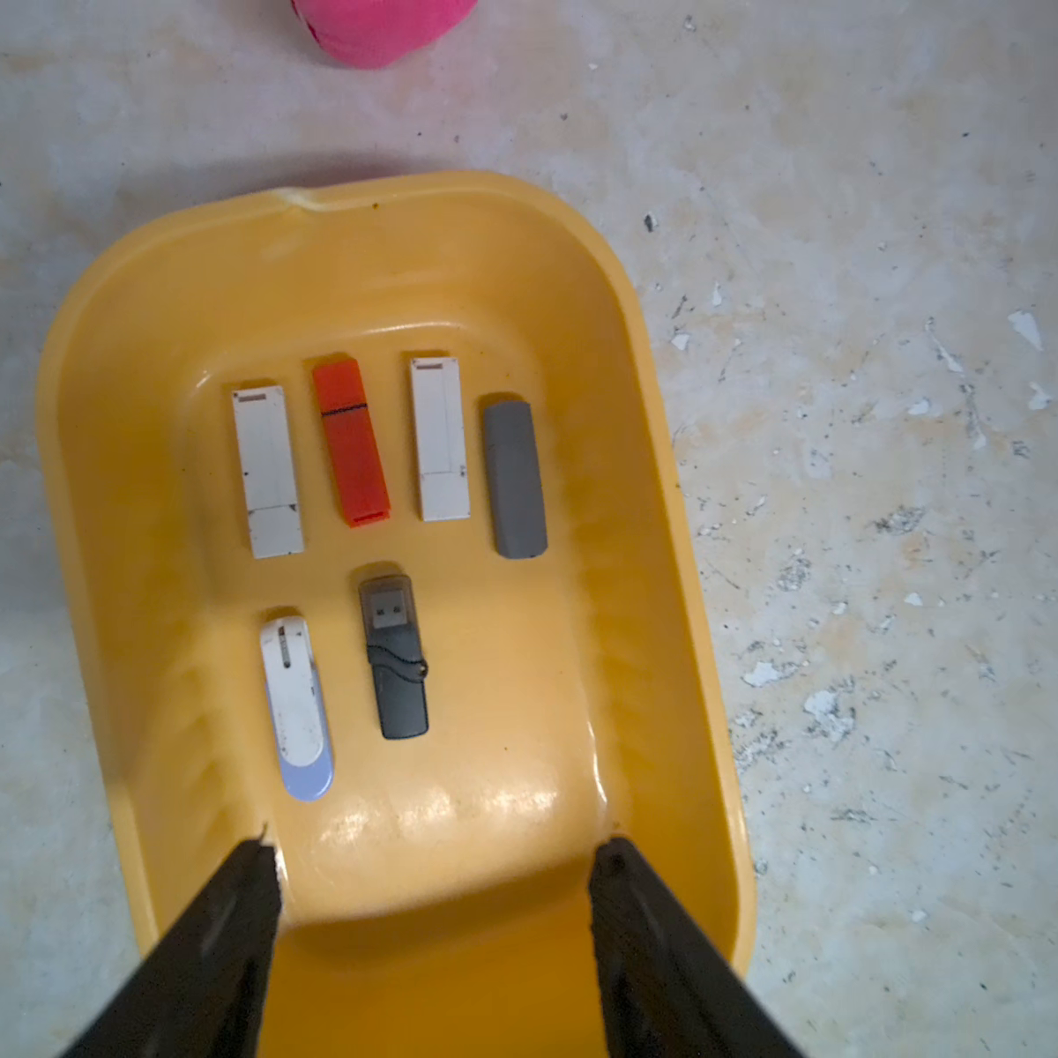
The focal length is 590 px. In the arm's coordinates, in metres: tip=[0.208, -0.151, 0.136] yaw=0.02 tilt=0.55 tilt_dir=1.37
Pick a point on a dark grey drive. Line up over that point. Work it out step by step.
Dark grey drive: at (396, 667)
Going straight down, the gripper lands at: (404, 704)
Gap right in the image ~ -0.003 m
Gap up in the image ~ 0.012 m
Image right, in the arm's axes = (cos(yaw), sin(yaw)) = (cos(0.02), sin(0.02)) = (1.000, 0.020)
Image up, in the arm's axes = (-sin(yaw), cos(yaw)) = (-0.020, 1.000)
Move = gap right * image right + gap up * image up = -0.003 * (1.000, 0.020) + 0.012 * (-0.020, 1.000) = (-0.003, 0.012) m
Target = tip + move = (0.208, -0.151) + (-0.003, 0.012) = (0.205, -0.139) m
Length of the move = sqrt((-0.003)**2 + 0.012**2) = 0.012 m
Lined up already (within 0.02 m)? 0.012 < 0.02, so yes
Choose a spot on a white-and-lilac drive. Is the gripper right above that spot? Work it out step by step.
White-and-lilac drive: at (294, 704)
Going straight down, the gripper lands at: (404, 704)
Gap right in the image ~ -0.038 m
Gap up in the image ~ 0.002 m
Image right, in the arm's axes = (cos(yaw), sin(yaw)) = (cos(0.02), sin(0.02)) = (1.000, 0.020)
Image up, in the arm's axes = (-sin(yaw), cos(yaw)) = (-0.020, 1.000)
Move = gap right * image right + gap up * image up = -0.038 * (1.000, 0.020) + 0.002 * (-0.020, 1.000) = (-0.038, 0.001) m
Target = tip + move = (0.208, -0.151) + (-0.038, 0.001) = (0.170, -0.150) m
Length of the move = sqrt((-0.038)**2 + 0.001**2) = 0.038 m
Lined up (within 0.02 m)? 0.038 >= 0.02, so no
